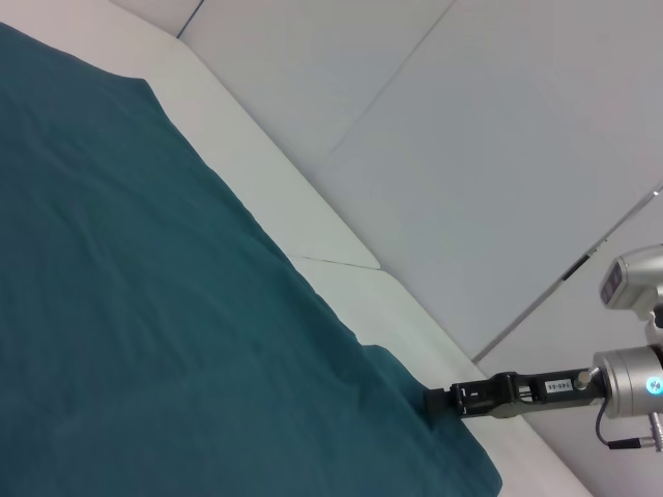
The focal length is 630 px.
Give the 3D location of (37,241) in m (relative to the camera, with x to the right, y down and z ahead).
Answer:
(-0.176, -0.007, 0.391)

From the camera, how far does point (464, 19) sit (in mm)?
831

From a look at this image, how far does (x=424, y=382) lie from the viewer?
65.6cm

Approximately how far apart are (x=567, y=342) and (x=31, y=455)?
65.7cm

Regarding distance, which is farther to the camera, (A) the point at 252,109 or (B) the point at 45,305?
(A) the point at 252,109

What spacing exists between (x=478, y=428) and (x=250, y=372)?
0.324 m

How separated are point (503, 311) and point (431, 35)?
381 millimetres

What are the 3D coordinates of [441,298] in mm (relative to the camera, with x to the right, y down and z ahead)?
(160, 63, 859)

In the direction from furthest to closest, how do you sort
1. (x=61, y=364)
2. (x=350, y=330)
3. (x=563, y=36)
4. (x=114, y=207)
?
(x=563, y=36)
(x=350, y=330)
(x=114, y=207)
(x=61, y=364)

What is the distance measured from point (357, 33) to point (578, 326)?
1.658 feet

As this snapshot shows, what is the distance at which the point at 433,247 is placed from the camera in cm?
86.4

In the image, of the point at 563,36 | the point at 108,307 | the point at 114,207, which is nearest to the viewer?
the point at 108,307

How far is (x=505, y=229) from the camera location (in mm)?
810

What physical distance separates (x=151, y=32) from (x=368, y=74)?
355 mm

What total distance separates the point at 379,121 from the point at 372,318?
0.332 m

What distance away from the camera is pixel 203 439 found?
13.94 inches

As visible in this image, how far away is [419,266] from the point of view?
34.48 inches

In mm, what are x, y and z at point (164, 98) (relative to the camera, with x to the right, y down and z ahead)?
(-199, -191, 789)

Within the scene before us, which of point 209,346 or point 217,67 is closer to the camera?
point 209,346

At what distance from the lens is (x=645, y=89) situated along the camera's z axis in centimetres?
72.2

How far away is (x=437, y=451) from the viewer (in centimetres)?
53.2

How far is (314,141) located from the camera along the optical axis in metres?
0.966

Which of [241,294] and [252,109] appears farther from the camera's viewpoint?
[252,109]
